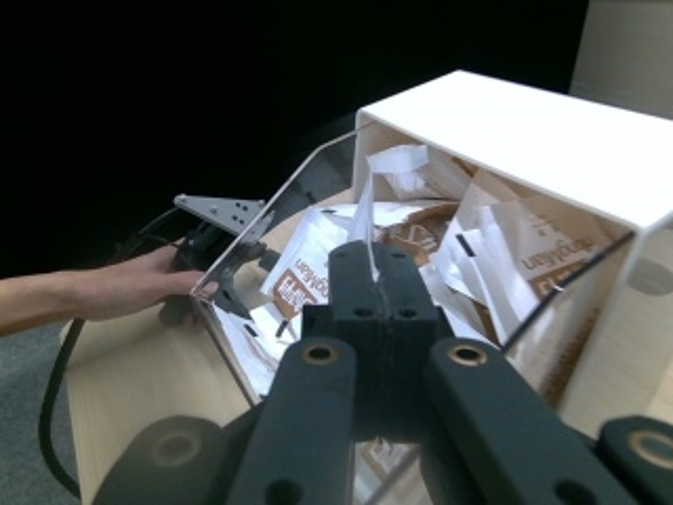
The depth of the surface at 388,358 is 8 centimetres.
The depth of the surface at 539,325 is 13 centimetres.
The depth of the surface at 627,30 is 145 centimetres.
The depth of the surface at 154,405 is 42 centimetres.
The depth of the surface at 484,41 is 104 centimetres.
